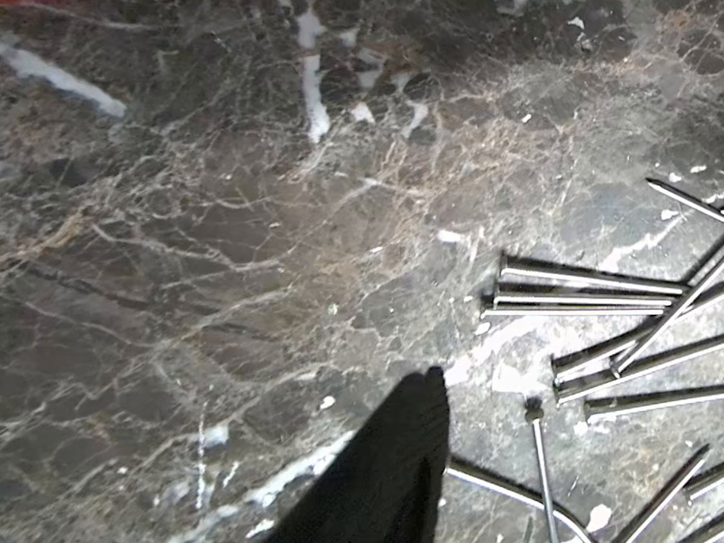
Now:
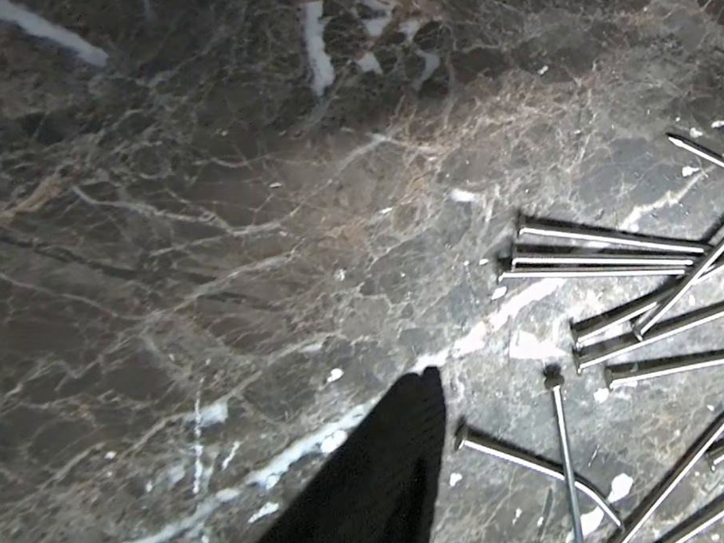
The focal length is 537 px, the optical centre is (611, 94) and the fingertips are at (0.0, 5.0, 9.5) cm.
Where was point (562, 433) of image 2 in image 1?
[542, 464]
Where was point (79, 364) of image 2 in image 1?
[96, 386]
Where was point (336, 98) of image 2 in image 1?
[331, 145]
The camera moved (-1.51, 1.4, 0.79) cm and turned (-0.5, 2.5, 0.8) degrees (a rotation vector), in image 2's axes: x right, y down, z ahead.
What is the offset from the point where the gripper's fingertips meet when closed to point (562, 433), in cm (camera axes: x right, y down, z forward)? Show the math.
In image 1: (542, 464)
Lens distortion: small
With the camera's turn undone = (542, 464) rotated by (0.5, -2.5, -0.8) degrees = (524, 461)
Parallax in x = 524 - 562 = -38 px
Pixels from centre = 524 - 611 = -87 px
Depth = (focal length · move right - pixels from centre · move ahead) / parallax = (537 · (-1.51) - (-87) · 0.79) / (-38) = (-810.87 - (-68.73)) / (-38) = -742.14 / (-38) = 19.5 cm
Right of the camera ≈ -1.8 cm
Down from the camera ≈ 11.6 cm
From the fingertips = (right, down, depth) - fingertips = (-1.8, 11.6, 19.5) - (0.0, 5.0, 9.5) = (-1.8, 6.6, 10.0) cm
Would closing now pinch that exact spot? no
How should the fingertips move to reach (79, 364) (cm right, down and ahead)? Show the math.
In image 1: (96, 386)
Lens distortion: small
With the camera's turn undone = (96, 386) rotated by (0.5, -2.5, -0.8) degrees = (56, 400)
Parallax in y = 400 - 364 = 36 px
Pixels from centre = 400 - 94 = 306 px
Depth = (focal length · move down - pixels from centre · move ahead) / parallax = (537 · 1.4 - 306 · 0.79) / 36 = (751.8 - 241.74) / 36 = 510.06 / 36 = 14.2 cm
Right of the camera ≈ -14.1 cm
Down from the camera ≈ 6.7 cm
From the fingertips = (right, down, depth) - fingertips = (-14.1, 6.7, 14.2) - (0.0, 5.0, 9.5) = (-14.1, 1.7, 4.7) cm
Would closing now pinch that exact spot? no
